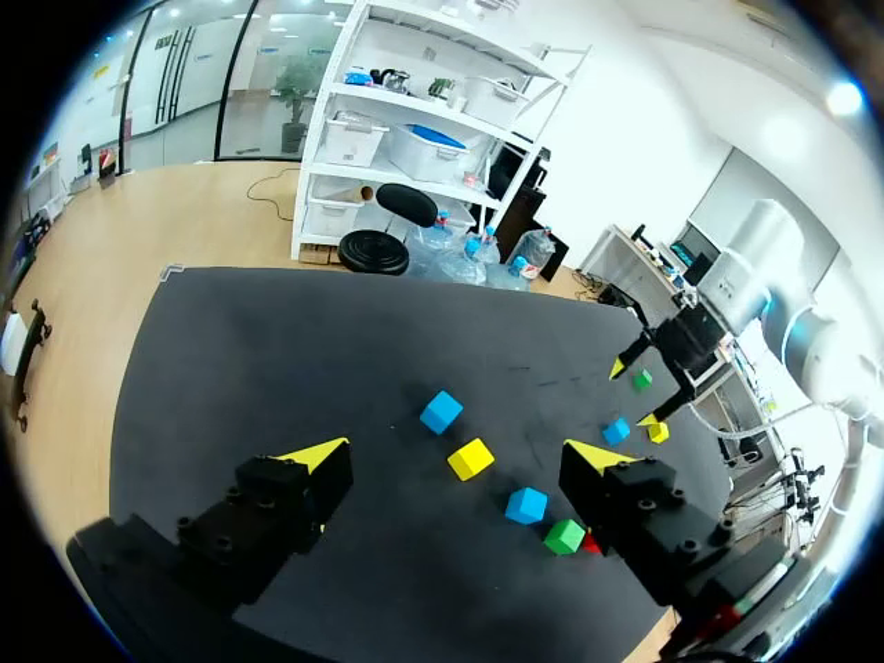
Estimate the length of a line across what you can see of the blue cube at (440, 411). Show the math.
Physical size ≈ 4.2 cm
Edges: (427, 427), (454, 397)
Apparent size = √((454 - 427)² + (427 - 397)²) = 40 px
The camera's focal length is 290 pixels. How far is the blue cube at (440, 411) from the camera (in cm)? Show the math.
Depth = focal length × physical size / apparent size = 290 × 4.2 / 40 = 30.4 cm
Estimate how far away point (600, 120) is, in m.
1.575
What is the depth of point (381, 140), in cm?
133.7
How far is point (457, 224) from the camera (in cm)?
163.2
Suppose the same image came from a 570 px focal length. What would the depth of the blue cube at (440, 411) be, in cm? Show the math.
Depth = focal length × physical size / apparent size = 570 × 4.2 / 40 = 59.9 cm
